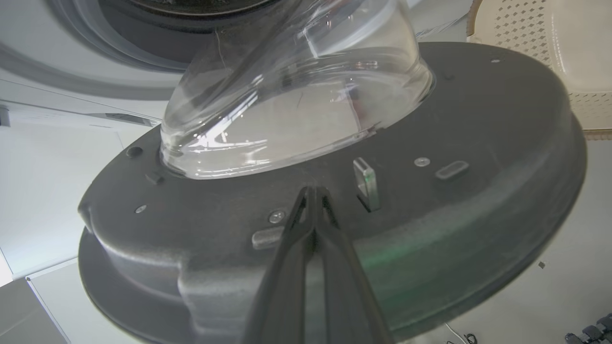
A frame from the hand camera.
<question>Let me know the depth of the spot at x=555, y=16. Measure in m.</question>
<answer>0.289 metres</answer>
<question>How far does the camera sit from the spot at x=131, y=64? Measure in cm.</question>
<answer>24.5 centimetres</answer>
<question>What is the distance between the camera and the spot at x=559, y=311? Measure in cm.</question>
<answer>45.1 centimetres</answer>
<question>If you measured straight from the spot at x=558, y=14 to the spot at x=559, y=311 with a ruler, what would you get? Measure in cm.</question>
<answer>54.7 centimetres</answer>
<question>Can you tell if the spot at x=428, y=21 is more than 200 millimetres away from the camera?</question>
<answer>yep</answer>
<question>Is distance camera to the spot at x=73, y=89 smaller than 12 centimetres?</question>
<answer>nope</answer>
